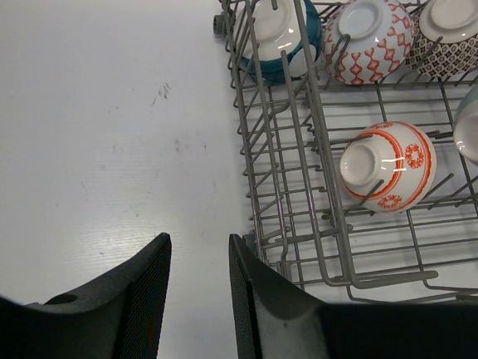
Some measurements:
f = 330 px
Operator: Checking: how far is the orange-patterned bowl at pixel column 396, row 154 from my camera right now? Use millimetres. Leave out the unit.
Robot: 354
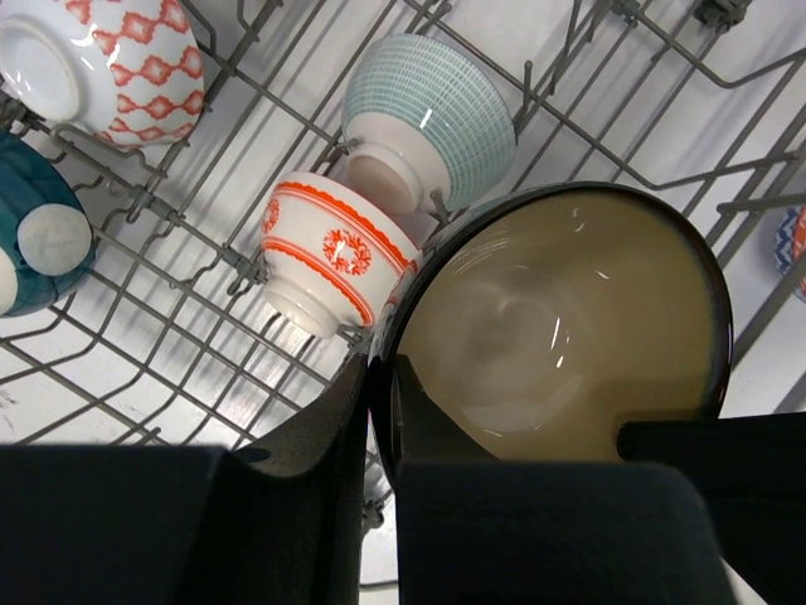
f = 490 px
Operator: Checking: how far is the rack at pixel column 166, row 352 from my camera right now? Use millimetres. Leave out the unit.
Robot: 369
